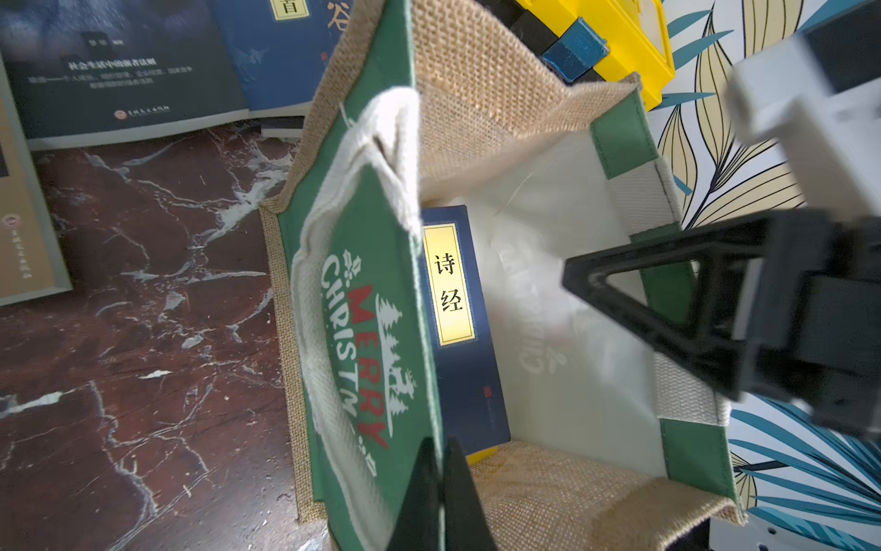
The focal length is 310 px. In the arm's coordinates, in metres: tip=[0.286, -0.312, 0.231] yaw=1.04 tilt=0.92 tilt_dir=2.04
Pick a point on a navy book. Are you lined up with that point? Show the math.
Navy book: at (472, 400)
Spot straight below the gripper: (404, 436)
Error right in the image ≈ 0.110 m
Error up in the image ≈ -0.002 m
Image right, in the arm's axes = (cos(yaw), sin(yaw)) = (cos(1.04), sin(1.04)) = (0.506, 0.862)
Image up, in the arm's axes = (-sin(yaw), cos(yaw)) = (-0.862, 0.506)
Move = error right × image right + error up × image up = 0.110 × (0.506, 0.862) + (-0.002) × (-0.862, 0.506) = (0.057, 0.094) m
Goal = tip + move = (0.286, -0.312) + (0.057, 0.094) = (0.343, -0.218) m
Distance to move = √(0.057² + 0.094²) = 0.110 m
Lined up (within 0.02 m)? 0.110 ≥ 0.02, so no
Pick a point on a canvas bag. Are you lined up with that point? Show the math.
Canvas bag: at (487, 117)
Spot straight below the gripper: (404, 436)
Error right in the image ≈ 0.031 m
Error up in the image ≈ 0.131 m
Image right, in the arm's axes = (cos(yaw), sin(yaw)) = (cos(1.04), sin(1.04)) = (0.506, 0.862)
Image up, in the arm's axes = (-sin(yaw), cos(yaw)) = (-0.862, 0.506)
Move = error right × image right + error up × image up = 0.031 × (0.506, 0.862) + 0.131 × (-0.862, 0.506) = (-0.097, 0.093) m
Goal = tip + move = (0.286, -0.312) + (-0.097, 0.093) = (0.189, -0.219) m
Distance to move = √((-0.097)² + 0.093²) = 0.134 m
Lined up (within 0.02 m)? 0.134 ≥ 0.02, so no
